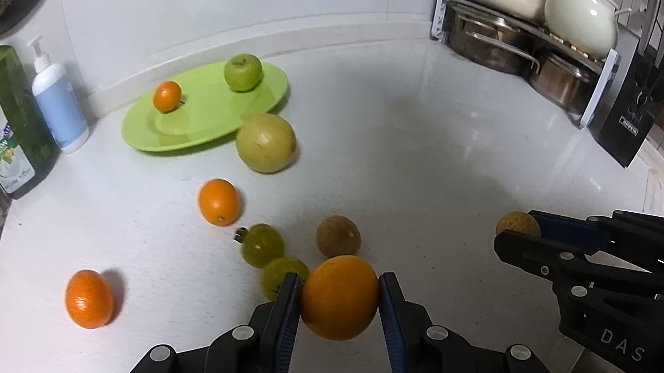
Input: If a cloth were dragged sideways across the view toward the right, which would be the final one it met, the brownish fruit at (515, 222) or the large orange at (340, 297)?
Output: the brownish fruit
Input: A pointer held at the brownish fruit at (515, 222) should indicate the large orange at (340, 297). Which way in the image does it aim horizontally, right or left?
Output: left
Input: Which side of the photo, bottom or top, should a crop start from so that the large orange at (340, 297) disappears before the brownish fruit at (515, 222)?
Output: bottom
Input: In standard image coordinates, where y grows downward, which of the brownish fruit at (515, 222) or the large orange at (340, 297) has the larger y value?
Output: the large orange
